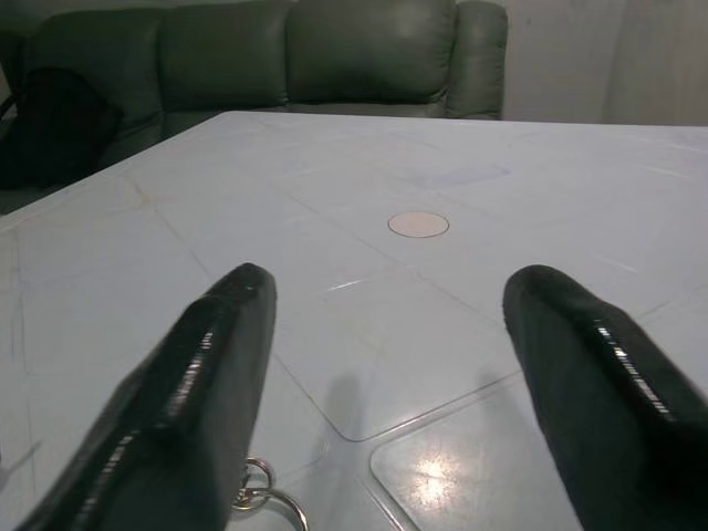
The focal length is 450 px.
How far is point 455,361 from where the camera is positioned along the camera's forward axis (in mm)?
223

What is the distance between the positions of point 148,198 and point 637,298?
40.6cm

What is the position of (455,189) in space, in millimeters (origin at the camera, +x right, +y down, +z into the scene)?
(96, -67, 423)

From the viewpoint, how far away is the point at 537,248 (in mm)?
317

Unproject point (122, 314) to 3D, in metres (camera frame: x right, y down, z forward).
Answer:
(-0.137, 0.032, 0.267)

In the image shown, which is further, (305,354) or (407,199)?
(407,199)

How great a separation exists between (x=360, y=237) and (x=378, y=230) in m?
0.018

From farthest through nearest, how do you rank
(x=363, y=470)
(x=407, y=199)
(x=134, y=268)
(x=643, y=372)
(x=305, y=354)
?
1. (x=407, y=199)
2. (x=134, y=268)
3. (x=305, y=354)
4. (x=363, y=470)
5. (x=643, y=372)

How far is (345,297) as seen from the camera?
0.901ft

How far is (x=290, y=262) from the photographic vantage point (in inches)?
12.35

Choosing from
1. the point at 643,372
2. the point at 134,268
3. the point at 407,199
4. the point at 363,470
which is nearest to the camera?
the point at 643,372

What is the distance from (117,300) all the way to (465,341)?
0.690ft

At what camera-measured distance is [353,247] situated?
330 millimetres

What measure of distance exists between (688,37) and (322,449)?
1129 mm

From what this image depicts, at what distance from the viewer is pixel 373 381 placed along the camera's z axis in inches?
8.41

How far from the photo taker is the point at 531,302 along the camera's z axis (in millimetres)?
91

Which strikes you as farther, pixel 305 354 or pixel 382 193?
pixel 382 193

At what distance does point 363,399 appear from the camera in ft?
0.669

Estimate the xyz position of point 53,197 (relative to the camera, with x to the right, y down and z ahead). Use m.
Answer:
(-0.296, -0.063, 0.447)

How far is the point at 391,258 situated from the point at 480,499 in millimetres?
176

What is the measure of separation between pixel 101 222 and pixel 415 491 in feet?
1.134

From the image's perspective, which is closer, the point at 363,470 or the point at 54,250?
the point at 363,470

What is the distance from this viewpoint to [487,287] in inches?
10.92
